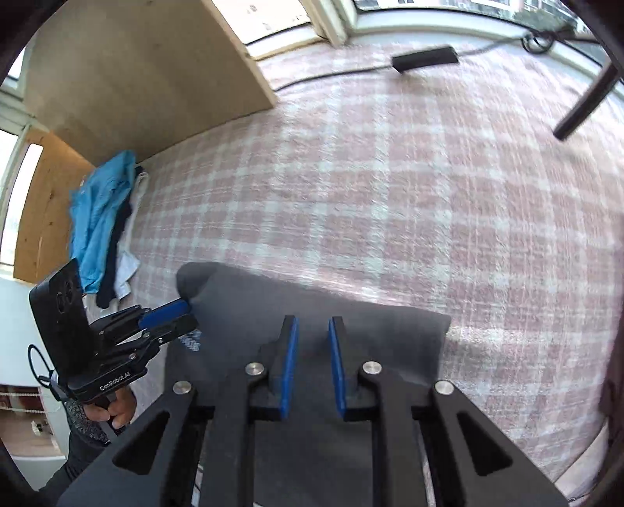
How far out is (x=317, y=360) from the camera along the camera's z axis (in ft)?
0.534

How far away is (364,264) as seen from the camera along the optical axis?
0.581 feet

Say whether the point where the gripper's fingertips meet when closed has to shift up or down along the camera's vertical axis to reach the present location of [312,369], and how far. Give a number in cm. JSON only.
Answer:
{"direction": "down", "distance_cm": 4.3}

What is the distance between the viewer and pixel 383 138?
188 mm

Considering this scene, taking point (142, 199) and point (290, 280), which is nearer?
point (290, 280)

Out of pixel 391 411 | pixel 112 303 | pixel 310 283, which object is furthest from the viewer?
pixel 112 303

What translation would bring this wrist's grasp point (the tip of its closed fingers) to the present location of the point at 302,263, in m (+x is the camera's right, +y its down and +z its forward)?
(-0.009, -0.034, 0.067)

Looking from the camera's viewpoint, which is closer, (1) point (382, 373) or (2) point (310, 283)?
(1) point (382, 373)

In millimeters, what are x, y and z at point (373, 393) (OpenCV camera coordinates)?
(20, 45, 71)

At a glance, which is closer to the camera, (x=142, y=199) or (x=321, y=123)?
(x=321, y=123)

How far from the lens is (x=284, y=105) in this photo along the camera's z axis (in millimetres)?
241

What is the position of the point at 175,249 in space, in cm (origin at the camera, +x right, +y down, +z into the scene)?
(-16.8, -1.4, 25.8)

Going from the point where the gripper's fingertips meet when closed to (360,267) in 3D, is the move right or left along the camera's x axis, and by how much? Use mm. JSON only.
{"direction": "right", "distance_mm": 34}

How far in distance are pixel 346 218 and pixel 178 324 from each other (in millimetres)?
173

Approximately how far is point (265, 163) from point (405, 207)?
14.7cm

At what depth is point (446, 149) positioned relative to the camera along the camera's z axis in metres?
0.165

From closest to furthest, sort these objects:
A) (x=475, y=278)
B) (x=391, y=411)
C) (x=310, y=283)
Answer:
1. (x=391, y=411)
2. (x=475, y=278)
3. (x=310, y=283)

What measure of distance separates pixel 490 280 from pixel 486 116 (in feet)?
0.515

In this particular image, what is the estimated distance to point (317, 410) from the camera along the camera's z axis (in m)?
0.148

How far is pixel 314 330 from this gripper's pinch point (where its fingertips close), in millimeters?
44

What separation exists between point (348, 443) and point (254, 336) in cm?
11.3

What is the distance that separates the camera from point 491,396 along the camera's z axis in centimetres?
12.2

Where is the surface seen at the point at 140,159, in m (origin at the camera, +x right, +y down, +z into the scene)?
(-0.352, -0.205, 0.361)

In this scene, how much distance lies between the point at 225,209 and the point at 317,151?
11.2cm

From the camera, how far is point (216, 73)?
0.200m

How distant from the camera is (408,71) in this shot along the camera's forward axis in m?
0.187

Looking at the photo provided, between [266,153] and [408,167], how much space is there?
0.144 metres
